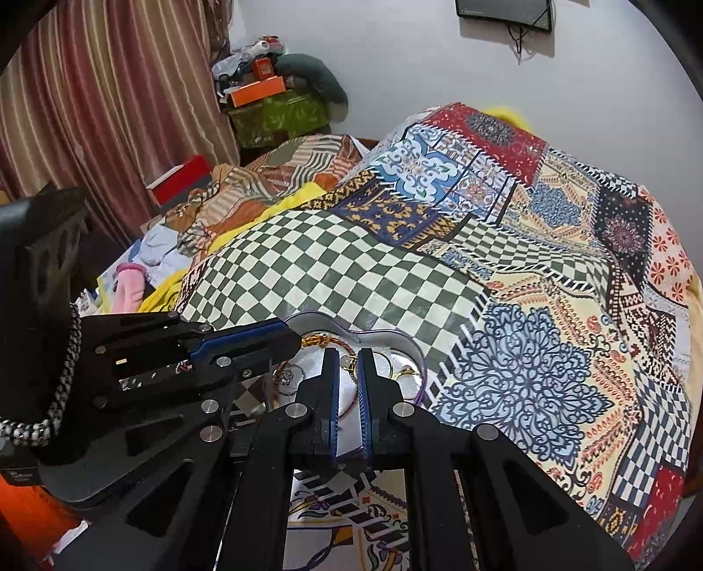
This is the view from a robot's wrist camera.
What distance is there between the heart-shaped metal tin at (423, 366) and the point at (234, 92) in meters? Approx. 1.481 m.
How far away does the heart-shaped metal tin at (423, 366) sit from the point where this was shot in meters? Approx. 0.145 m.
is the point at (240, 196) nearer to camera compared to the point at (386, 263)
Return a boolean. False
Estimate the camera's range to the point at (494, 438). Answer in meters. Approx. 0.061 m.
how far the point at (248, 360) from the point at (127, 206)
Answer in meters. Approx. 1.687 m.
Guess how far the point at (248, 360) is from the lens. Answer in meters. Approx. 0.119 m.
What distance is the point at (234, 92) from the camera at in meters? Approx. 1.019 m.
camera to the point at (127, 206) distance pls
Answer in meters. Approx. 1.164 m.
